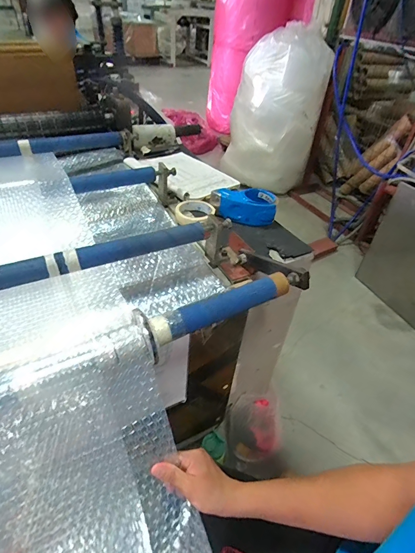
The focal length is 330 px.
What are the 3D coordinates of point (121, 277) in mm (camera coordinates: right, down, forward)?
(-159, 2, 615)

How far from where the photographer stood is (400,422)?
4.187ft

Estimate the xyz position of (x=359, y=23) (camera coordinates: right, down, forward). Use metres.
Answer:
(0.800, -1.334, 1.747)

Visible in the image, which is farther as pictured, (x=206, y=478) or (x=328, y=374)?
(x=328, y=374)

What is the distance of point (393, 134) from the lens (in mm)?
2135

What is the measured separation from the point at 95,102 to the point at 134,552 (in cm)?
121.8

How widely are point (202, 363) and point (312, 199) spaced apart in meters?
2.074

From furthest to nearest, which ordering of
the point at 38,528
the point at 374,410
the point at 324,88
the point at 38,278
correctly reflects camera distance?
1. the point at 324,88
2. the point at 374,410
3. the point at 38,278
4. the point at 38,528

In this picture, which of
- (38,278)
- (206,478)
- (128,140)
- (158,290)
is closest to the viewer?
(206,478)

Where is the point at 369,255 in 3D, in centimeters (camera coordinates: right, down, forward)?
(90.5, -12.0, 185.1)

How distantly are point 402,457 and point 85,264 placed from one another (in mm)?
1261

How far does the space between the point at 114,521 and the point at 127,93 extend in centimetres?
118.2

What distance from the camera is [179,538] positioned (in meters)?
0.410

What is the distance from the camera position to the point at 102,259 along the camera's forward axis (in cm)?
54.3

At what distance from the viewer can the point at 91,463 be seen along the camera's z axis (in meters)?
0.389

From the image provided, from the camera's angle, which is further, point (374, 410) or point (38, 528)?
point (374, 410)

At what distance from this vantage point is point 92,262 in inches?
21.09

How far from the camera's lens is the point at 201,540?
40.7 cm

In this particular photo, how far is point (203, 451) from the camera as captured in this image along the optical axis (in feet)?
1.460

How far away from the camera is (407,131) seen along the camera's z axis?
2063mm

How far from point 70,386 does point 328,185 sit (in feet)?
8.891

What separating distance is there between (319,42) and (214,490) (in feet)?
8.045
